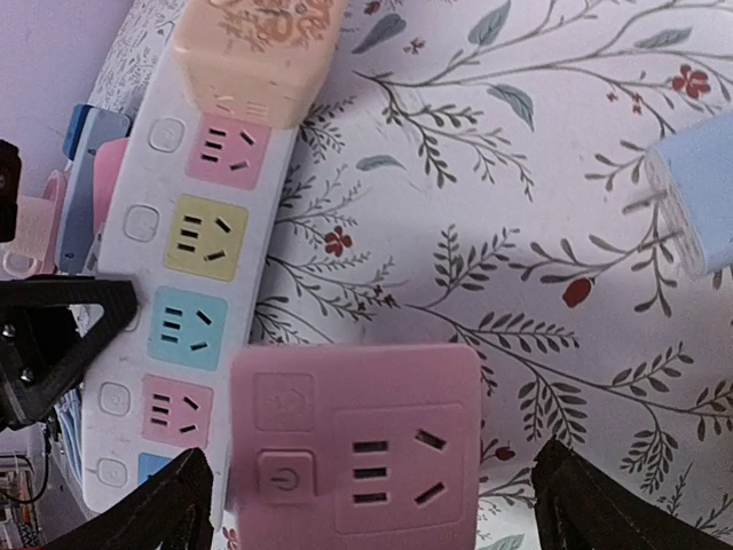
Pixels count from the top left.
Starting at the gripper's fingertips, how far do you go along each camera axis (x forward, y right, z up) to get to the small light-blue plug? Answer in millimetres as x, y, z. -16, 85, 68
